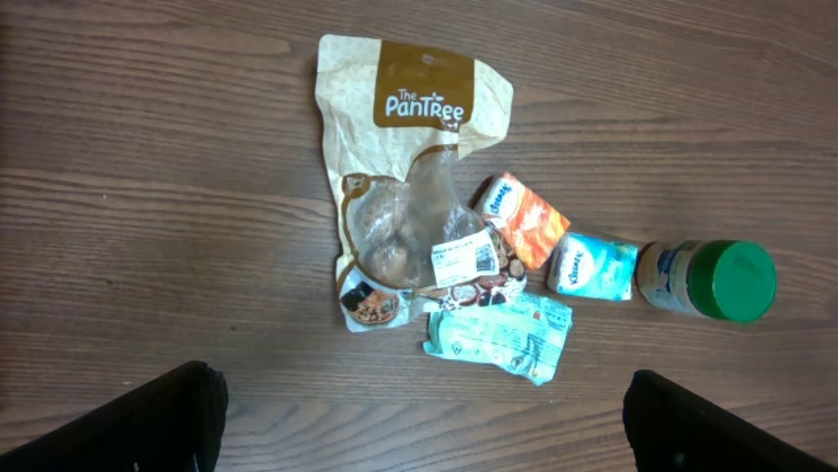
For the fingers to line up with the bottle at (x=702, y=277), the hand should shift 0.225 metres to the right.
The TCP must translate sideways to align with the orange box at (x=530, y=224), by 0.092 metres to the right.
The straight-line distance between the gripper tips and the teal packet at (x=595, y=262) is 0.306 metres.
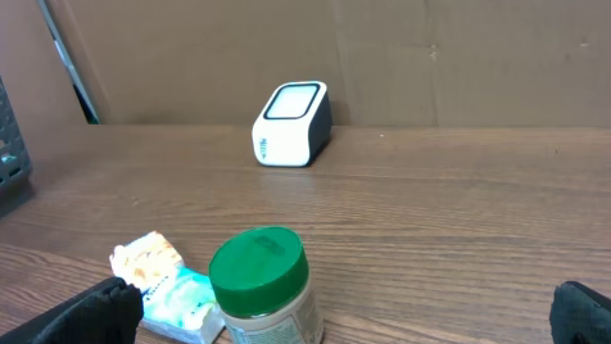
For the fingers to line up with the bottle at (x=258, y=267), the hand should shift 0.063 metres to the left.
